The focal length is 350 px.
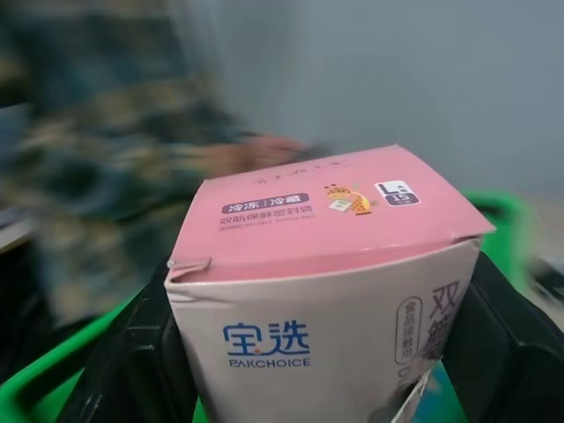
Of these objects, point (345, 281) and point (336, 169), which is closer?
point (345, 281)

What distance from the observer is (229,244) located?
67 millimetres

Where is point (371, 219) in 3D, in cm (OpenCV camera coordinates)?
(1.7, 0.1, 6.8)

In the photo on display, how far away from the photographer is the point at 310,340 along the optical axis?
61 millimetres

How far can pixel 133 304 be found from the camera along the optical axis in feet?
0.227

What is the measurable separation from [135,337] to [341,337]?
1.44 inches

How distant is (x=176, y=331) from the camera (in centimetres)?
6.4

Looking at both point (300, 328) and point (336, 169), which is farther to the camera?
point (336, 169)

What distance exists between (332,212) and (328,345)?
0.085 ft

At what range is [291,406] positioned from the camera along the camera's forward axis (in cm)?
7.1

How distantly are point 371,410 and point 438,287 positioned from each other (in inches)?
1.26

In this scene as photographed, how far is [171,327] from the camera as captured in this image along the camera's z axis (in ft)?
0.204

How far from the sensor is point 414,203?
0.233 ft

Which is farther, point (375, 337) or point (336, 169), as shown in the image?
point (336, 169)

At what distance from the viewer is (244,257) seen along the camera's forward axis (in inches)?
2.44

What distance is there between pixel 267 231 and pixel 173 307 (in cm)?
2.2

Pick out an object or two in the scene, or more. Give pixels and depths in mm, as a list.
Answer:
- pink carton (336,291): 57 mm

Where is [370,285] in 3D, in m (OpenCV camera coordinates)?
(0.015, 0.012, 0.058)
